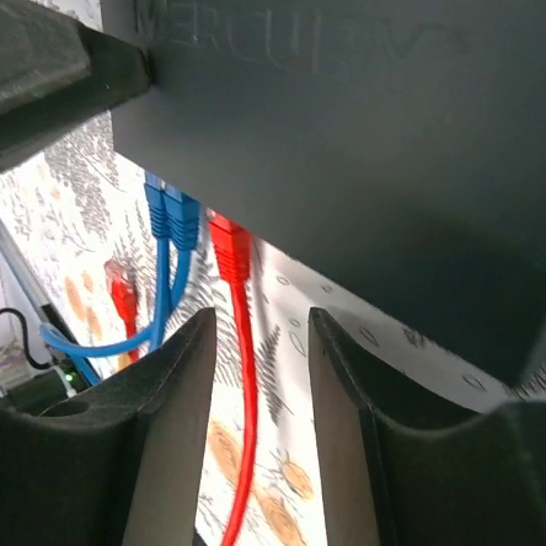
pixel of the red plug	(229, 246)
